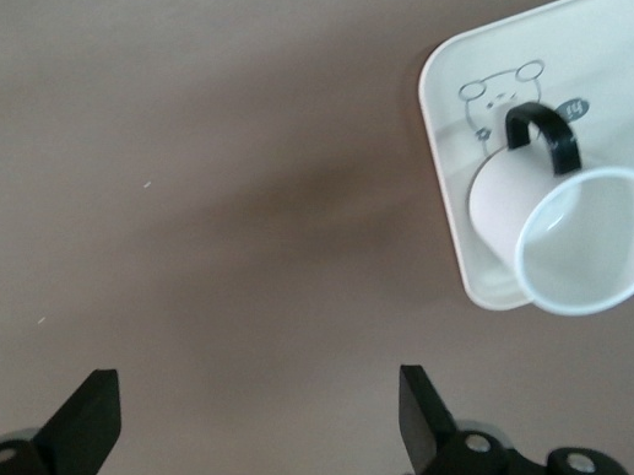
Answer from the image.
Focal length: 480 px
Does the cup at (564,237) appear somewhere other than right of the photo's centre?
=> No.
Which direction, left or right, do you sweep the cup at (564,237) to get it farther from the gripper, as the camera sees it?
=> Right.
